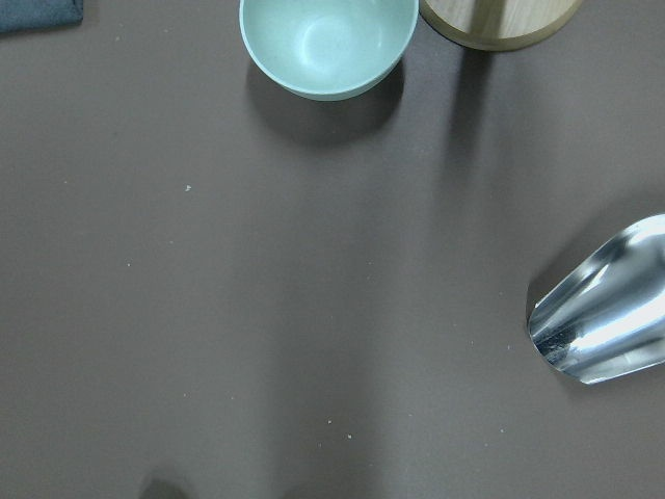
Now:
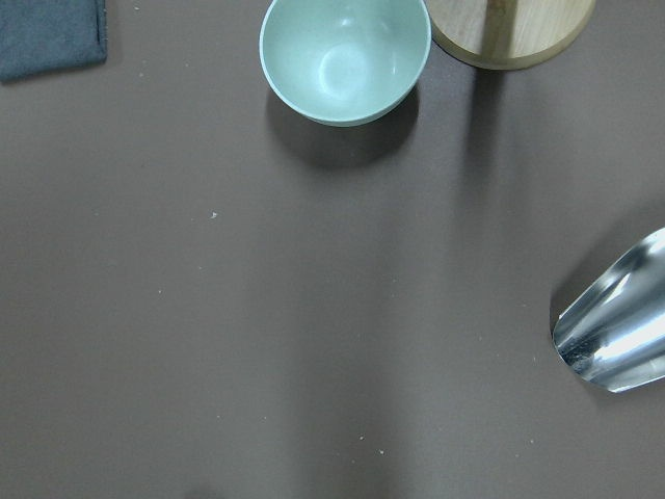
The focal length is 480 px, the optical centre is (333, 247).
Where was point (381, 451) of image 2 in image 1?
[349, 435]
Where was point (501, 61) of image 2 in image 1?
[490, 42]
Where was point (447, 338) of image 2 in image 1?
[421, 323]
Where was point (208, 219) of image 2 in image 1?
[182, 193]
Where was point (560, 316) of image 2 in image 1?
[536, 305]
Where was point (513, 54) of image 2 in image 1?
[503, 35]
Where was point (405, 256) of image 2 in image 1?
[383, 238]
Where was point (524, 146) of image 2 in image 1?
[509, 130]
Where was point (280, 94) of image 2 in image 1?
[260, 64]
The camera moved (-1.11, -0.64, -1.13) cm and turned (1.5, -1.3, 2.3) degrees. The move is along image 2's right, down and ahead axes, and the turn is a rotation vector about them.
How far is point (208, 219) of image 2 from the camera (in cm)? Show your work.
Match in image 1: (182, 193)
Lens distortion: small
With the camera's turn undone = (182, 193) rotated by (-1.5, 1.3, -2.3) degrees = (192, 212)
Shift in x = 192 - 208 = -16 px
Pixels from centre = 192 - 333 = -141 px
Depth = (focal length × move right - pixels from centre × move ahead) / shift = (480 × (-1.11) - (-141) × (-1.13)) / (-16) = (-532.8 - 159.33) / (-16) = -692.13 / (-16) = 43.3 cm
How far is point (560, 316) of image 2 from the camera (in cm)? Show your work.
Match in image 1: (536, 305)
Lens distortion: small
With the camera's turn undone = (536, 305) rotated by (-1.5, 1.3, -2.3) degrees = (552, 310)
Shift in x = 552 - 560 = -8 px, too small to triangulate
Depth ≈ 37.3 cm
